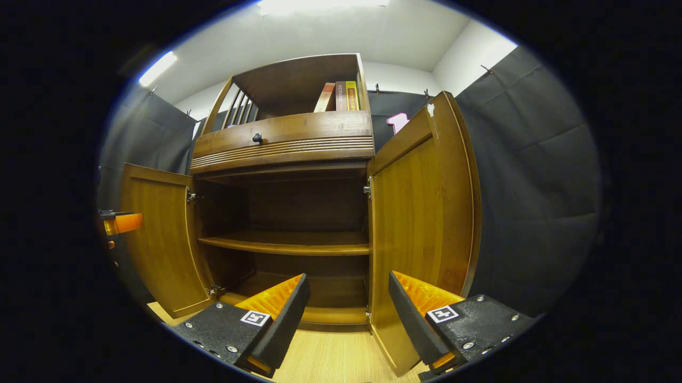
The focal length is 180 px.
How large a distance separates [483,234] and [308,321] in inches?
40.03

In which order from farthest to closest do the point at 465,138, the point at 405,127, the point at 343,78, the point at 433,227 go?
the point at 343,78 → the point at 405,127 → the point at 433,227 → the point at 465,138

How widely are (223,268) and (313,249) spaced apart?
485mm

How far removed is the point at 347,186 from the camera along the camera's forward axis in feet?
2.609

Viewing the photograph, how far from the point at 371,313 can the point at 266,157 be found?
551mm

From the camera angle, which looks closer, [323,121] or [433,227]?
[433,227]

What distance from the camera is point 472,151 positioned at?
0.094 meters

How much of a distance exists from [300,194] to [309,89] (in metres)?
0.644

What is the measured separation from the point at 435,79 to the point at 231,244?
2906 millimetres

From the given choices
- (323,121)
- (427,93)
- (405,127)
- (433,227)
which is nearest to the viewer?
(433,227)

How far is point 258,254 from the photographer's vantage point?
2.670 feet

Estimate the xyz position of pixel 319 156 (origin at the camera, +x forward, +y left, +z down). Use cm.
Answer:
(37.5, 5.3, -10.0)

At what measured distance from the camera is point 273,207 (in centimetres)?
80.2

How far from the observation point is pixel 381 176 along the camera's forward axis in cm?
32.0

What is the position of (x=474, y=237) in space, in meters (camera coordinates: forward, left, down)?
(0.090, -0.092, 0.033)

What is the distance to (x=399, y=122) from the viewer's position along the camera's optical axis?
0.990m

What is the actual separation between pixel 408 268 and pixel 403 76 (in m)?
2.396

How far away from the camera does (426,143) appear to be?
148 millimetres

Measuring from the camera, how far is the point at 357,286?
0.691 m

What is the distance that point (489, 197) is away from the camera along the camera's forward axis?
0.706 metres

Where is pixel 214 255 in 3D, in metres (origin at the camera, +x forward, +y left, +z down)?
(0.489, 0.504, 0.268)

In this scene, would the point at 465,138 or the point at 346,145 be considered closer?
the point at 465,138

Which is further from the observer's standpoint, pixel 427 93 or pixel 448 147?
pixel 427 93
